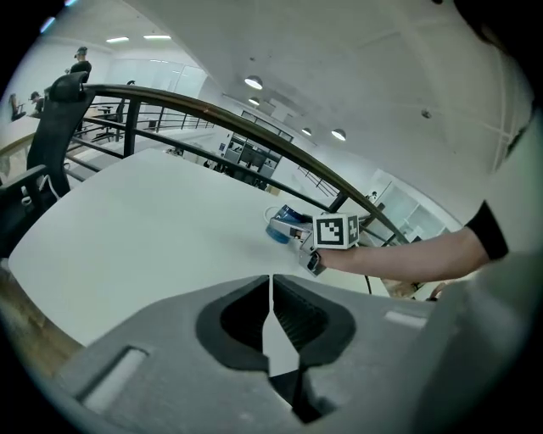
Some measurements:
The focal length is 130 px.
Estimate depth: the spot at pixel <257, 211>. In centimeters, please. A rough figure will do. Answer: approximately 44 cm
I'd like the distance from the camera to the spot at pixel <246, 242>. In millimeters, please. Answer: approximately 315 mm
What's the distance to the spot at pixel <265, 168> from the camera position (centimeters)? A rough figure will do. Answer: approximately 792 cm
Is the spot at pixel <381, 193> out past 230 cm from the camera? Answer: yes
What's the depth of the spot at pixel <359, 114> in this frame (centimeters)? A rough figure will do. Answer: approximately 304 cm
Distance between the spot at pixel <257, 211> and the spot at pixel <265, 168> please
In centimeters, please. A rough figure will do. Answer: approximately 807 cm
